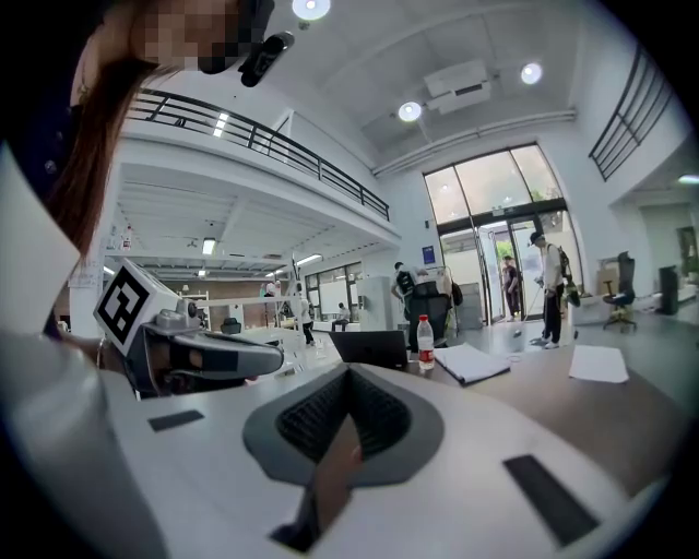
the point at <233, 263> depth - 1.69m
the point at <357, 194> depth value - 3.40m
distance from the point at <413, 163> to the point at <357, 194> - 2.01m
